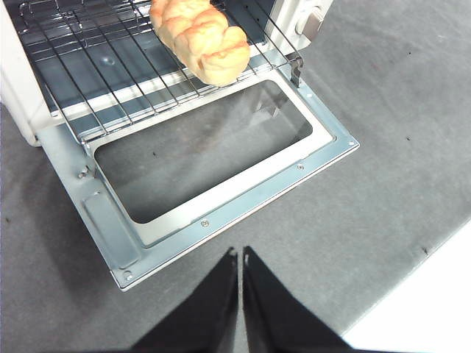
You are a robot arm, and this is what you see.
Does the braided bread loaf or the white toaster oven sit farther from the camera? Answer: white toaster oven
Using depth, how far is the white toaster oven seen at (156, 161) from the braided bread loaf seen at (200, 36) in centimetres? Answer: 13.8
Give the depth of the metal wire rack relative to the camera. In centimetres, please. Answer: 37.1
